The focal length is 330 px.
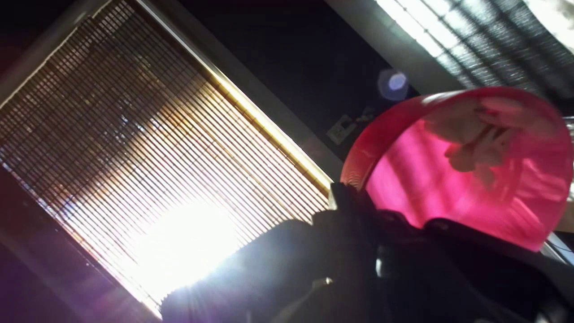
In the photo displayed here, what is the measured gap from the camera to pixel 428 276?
0.09m

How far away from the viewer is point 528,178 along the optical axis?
7.16 inches

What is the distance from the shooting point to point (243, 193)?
1.33 meters

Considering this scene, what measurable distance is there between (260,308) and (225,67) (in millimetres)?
1239

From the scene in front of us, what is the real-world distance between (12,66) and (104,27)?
1.243ft

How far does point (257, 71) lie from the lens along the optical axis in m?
1.24

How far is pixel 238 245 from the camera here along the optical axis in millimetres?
1336

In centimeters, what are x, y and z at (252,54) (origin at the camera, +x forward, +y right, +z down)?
(123.7, -13.8, -41.0)

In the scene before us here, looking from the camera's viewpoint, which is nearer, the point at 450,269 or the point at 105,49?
the point at 450,269

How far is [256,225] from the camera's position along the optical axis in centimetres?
133.5

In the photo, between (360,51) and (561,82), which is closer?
(561,82)

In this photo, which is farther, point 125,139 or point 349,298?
point 125,139

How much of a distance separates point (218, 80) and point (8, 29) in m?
0.83

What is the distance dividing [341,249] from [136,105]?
4.558ft

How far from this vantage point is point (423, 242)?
0.338ft

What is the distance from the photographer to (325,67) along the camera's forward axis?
48.14 inches

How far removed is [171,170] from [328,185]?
0.63 metres

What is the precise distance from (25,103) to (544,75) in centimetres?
164.4

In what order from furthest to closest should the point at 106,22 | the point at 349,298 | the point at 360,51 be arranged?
the point at 106,22
the point at 360,51
the point at 349,298

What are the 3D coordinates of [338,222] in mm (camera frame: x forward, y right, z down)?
(124, 19, 22)

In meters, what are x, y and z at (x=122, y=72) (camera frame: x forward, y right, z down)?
(1.310, -0.664, -0.366)

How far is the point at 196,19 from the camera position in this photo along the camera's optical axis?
1.23 meters

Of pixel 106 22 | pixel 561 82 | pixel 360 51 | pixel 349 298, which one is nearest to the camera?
pixel 349 298
